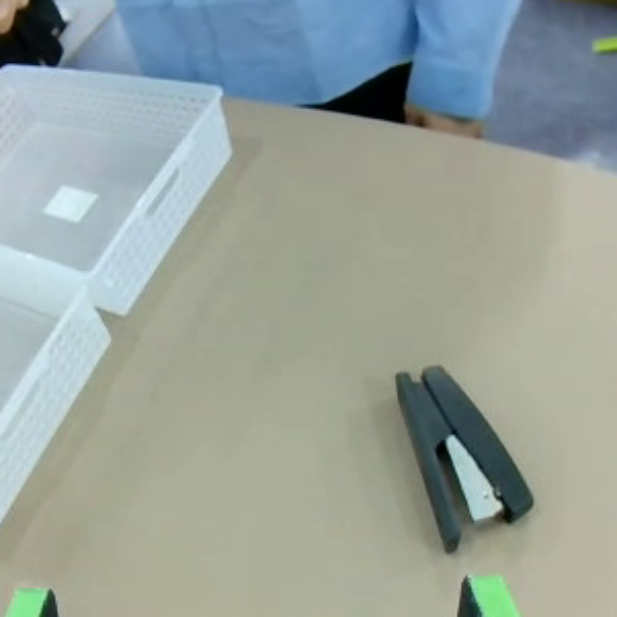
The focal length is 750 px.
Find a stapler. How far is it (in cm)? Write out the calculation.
Pixel: (445, 425)
Opposite edges: (419, 464), (497, 438)
Apparent span = sqrt((497 - 419)^2 + (464 - 438)^2) = 82 px
Actual span: about 5.3 cm
Distance from the camera = focal length * actual span / apparent span = 750 * 5.3 / 82 = 48.5 cm
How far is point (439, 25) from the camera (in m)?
0.607
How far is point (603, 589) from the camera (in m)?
0.416
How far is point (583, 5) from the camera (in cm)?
191.9
